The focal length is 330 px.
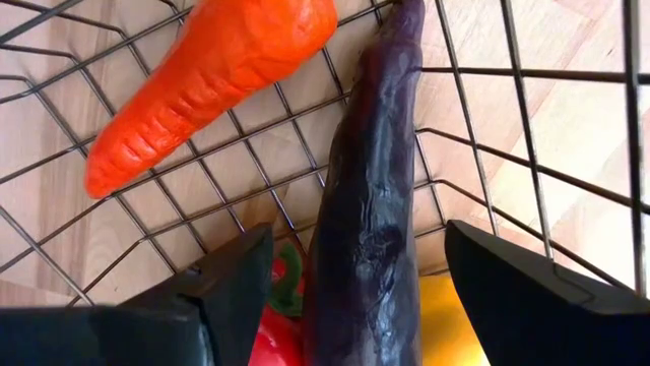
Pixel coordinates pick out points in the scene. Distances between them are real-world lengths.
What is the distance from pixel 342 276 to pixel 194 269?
5.3 centimetres

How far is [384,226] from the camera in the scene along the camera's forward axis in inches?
4.39

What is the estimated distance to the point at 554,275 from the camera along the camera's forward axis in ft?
0.229

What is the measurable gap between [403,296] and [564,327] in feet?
0.174

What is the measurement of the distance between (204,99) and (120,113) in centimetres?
4.2

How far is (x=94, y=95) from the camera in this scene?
152 mm

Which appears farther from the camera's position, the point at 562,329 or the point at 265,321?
the point at 265,321

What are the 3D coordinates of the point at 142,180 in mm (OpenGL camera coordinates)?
(-95, 2, -170)

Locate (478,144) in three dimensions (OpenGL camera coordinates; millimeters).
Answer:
(73, 18, -156)

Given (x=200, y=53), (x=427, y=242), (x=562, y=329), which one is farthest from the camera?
(x=427, y=242)

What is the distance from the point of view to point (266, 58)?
0.108m

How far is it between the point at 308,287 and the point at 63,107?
0.144 metres

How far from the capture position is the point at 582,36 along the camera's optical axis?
0.140m

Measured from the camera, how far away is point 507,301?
75 mm

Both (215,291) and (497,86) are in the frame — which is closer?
(215,291)

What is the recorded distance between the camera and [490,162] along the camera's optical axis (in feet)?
0.538

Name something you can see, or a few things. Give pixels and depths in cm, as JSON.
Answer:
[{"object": "aubergine", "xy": [371, 203], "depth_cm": 11.3}, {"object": "carrot", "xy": [212, 75], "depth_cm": 11.2}]

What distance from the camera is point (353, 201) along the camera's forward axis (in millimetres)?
115
